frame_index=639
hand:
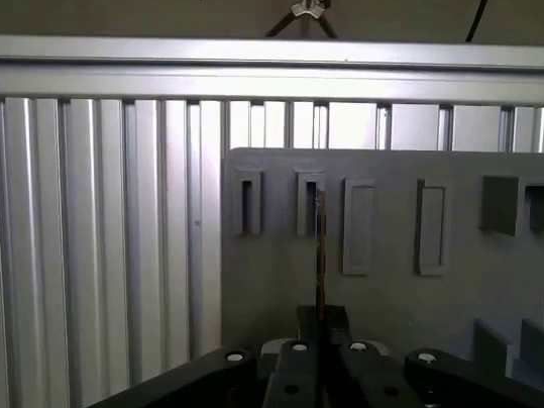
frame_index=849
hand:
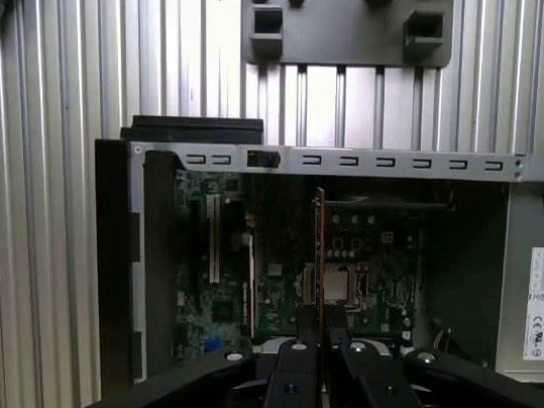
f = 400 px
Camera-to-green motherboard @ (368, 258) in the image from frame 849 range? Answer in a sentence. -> Its depth is about 15.8 inches.
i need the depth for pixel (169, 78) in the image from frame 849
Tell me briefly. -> Estimated at 15.8 inches.
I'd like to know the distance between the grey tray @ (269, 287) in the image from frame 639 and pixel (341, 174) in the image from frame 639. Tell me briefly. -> Roughly 3.3 inches.
